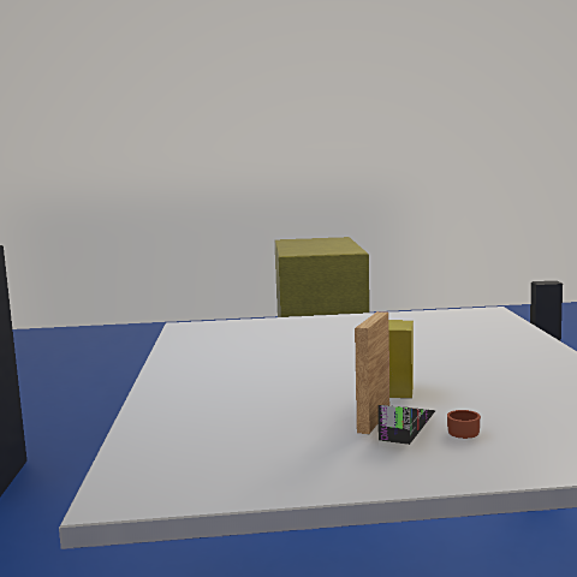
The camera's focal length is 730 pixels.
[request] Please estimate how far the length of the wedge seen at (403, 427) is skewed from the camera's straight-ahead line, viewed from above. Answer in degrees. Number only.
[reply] 27
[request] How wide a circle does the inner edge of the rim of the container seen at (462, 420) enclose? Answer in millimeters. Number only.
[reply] 42
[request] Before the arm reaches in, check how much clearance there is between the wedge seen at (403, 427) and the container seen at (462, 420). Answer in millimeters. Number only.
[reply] 38
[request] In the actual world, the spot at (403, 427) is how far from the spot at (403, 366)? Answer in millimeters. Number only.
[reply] 198
